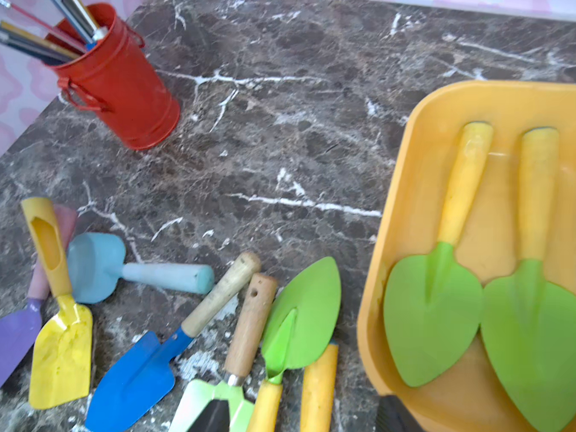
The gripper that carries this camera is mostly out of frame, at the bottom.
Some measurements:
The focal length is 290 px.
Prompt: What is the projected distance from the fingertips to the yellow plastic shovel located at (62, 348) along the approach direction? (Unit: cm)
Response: The remaining forward travel before the fingers are even with the yellow plastic shovel located at (62, 348) is 16.2 cm.

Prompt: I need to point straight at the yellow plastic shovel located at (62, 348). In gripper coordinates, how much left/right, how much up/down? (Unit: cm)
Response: The in-plane displacement from the gripper axis to the yellow plastic shovel located at (62, 348) amounts to 24.8 cm left and 13.1 cm down.

